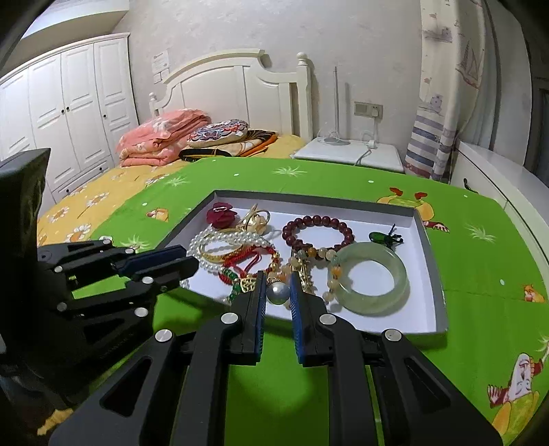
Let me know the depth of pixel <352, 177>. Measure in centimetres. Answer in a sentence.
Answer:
The camera is separated from pixel <352, 177> by 38.3 cm.
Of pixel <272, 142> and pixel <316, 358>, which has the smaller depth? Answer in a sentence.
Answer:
Looking at pixel <272, 142> and pixel <316, 358>, the camera sits closer to pixel <316, 358>.
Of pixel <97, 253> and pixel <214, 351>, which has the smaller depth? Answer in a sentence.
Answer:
Of pixel <97, 253> and pixel <214, 351>, nearest the camera position is pixel <214, 351>.
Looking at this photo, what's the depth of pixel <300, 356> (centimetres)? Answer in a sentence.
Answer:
In this image, the depth of pixel <300, 356> is roughly 6.7 cm.
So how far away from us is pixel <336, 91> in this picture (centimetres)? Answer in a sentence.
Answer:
In camera coordinates, pixel <336, 91> has a depth of 102.7 cm.
